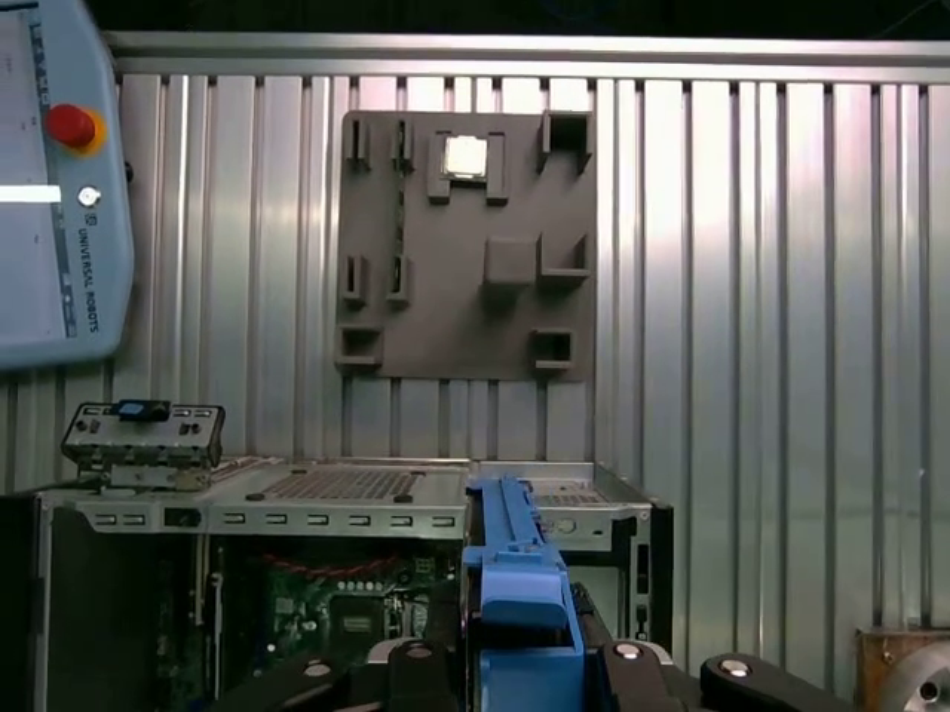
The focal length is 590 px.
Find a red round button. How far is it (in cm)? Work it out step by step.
Location: (70, 125)
Opposite edges: (62, 143), (79, 109)
Size in the image = √((79 - 62)² + (143 - 109)²) = 38 px
Physical size ≈ 2.8 cm
Depth = focal length × physical size / size in the image = 590 × 2.8 / 38 = 43.5 cm
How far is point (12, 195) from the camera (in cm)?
44.6
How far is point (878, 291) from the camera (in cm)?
48.3
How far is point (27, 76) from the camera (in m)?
0.445
